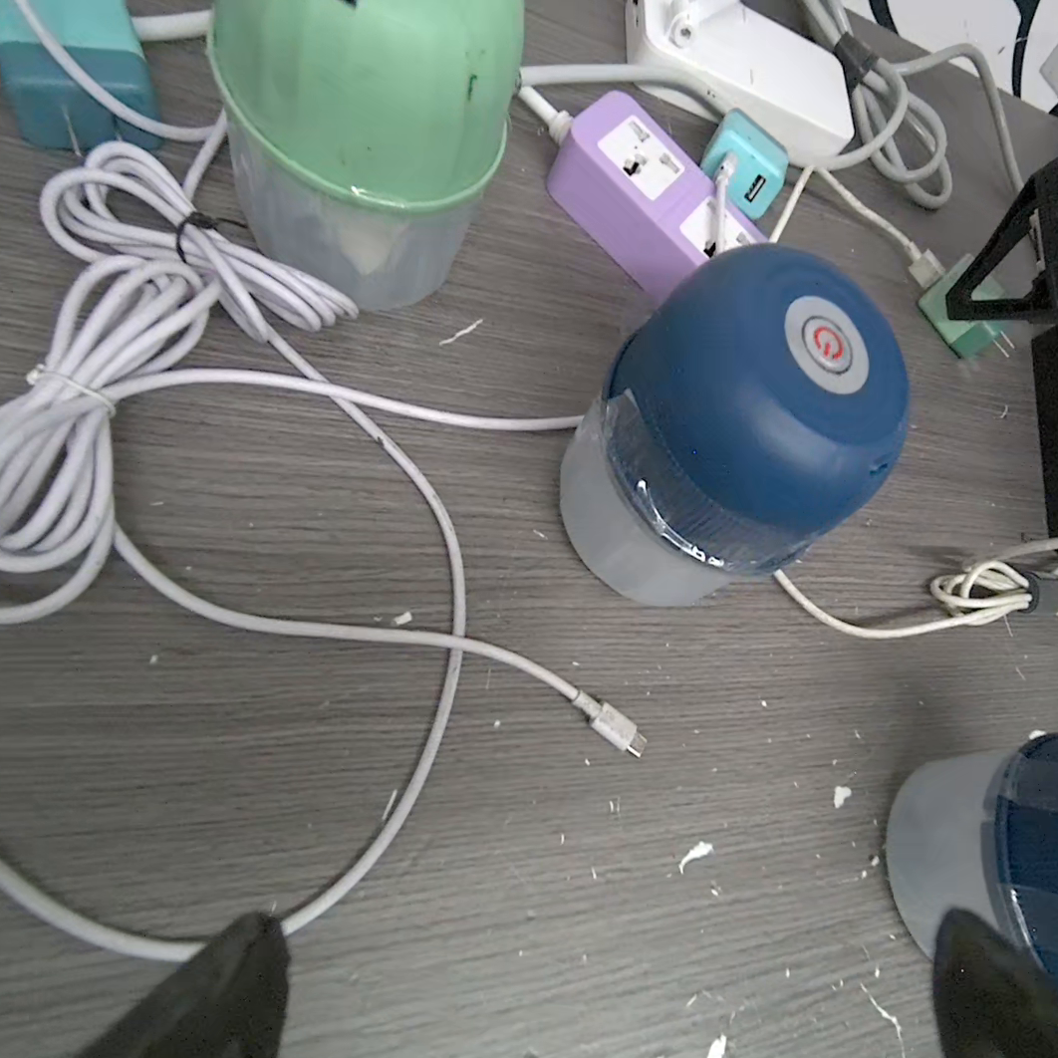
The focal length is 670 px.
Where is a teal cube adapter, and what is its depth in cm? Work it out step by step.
Pixel: (744, 138)
Endpoints: (713, 138), (778, 192)
Size in pixels = √((778 - 713)² + (192 - 138)²) = 85 px
Physical size ≈ 4.1 cm
Depth = focal length · physical size / size in pixels = 670 · 4.1 / 85 = 32.3 cm
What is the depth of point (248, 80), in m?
0.180
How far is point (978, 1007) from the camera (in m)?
0.084
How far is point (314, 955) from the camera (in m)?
0.191
